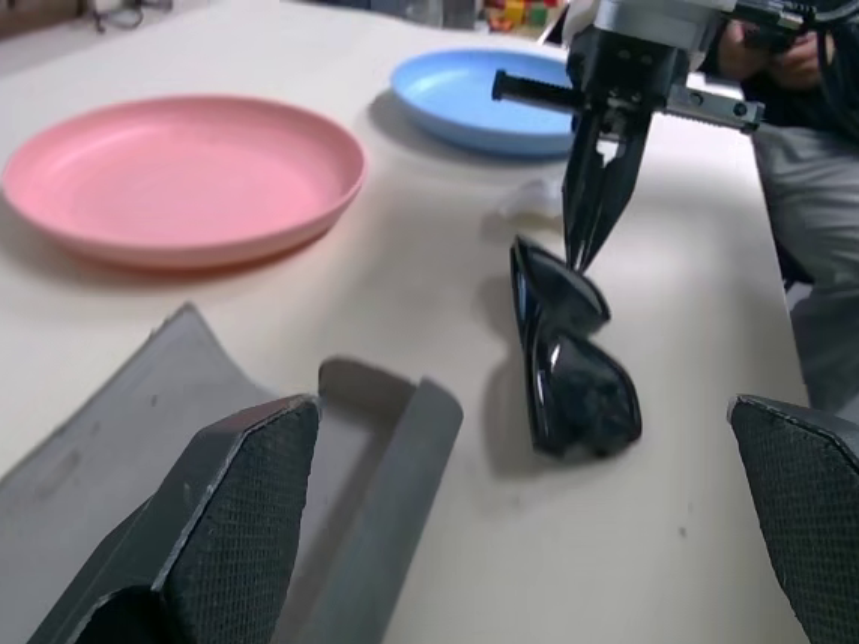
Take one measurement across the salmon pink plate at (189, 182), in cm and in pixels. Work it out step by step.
Actual span: about 19.1 cm
Opposite edges: (5, 192), (363, 173)
Apparent span = sqrt((363 - 5)^2 + (192 - 173)^2) = 359 px
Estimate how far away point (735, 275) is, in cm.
33.5
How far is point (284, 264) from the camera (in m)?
0.310
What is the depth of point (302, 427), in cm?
9.3
